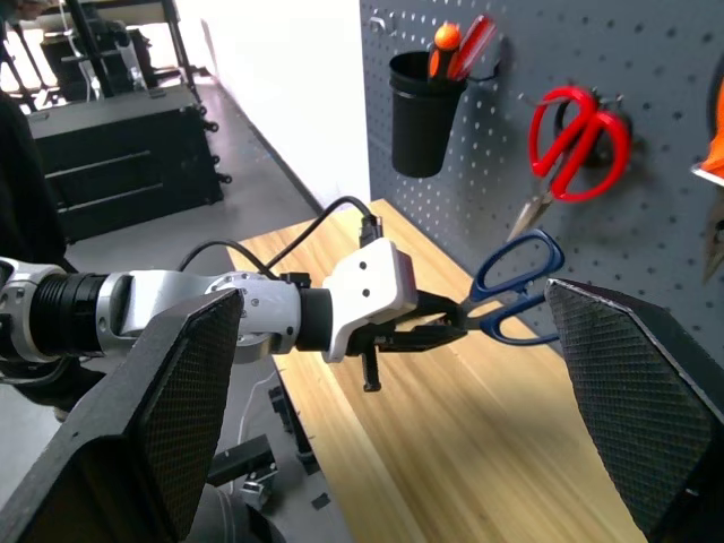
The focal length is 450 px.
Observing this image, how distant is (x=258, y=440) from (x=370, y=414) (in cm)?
62.5

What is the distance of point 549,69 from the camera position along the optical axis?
0.395 meters

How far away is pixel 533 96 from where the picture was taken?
422mm

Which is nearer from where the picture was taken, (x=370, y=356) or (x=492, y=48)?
(x=370, y=356)

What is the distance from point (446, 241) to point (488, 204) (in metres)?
0.139

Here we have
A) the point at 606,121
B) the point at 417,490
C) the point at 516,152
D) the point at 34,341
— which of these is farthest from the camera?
the point at 516,152

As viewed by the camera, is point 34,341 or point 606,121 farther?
point 606,121

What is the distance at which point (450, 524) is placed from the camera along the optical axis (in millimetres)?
367

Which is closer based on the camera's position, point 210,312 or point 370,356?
point 210,312

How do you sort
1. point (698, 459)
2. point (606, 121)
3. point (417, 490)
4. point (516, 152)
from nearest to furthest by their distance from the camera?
1. point (698, 459)
2. point (606, 121)
3. point (417, 490)
4. point (516, 152)

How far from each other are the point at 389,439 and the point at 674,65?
38.2 cm

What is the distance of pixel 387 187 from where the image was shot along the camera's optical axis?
31.93 inches

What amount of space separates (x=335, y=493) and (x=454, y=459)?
114 millimetres

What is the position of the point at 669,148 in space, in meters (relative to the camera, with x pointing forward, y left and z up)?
(0.322, -0.227, 0.088)

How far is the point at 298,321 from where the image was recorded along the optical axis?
0.311m

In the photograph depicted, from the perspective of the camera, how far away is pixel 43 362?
0.941 ft

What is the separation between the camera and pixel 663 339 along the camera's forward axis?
6.9 cm

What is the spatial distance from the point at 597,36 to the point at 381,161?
478 millimetres

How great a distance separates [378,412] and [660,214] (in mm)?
310

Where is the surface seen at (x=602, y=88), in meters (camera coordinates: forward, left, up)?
(0.354, -0.196, 0.145)

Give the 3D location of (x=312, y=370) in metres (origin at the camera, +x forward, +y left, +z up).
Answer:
(0.511, 0.052, -0.116)

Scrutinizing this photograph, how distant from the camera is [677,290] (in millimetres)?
358

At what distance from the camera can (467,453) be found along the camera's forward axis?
41.7 cm
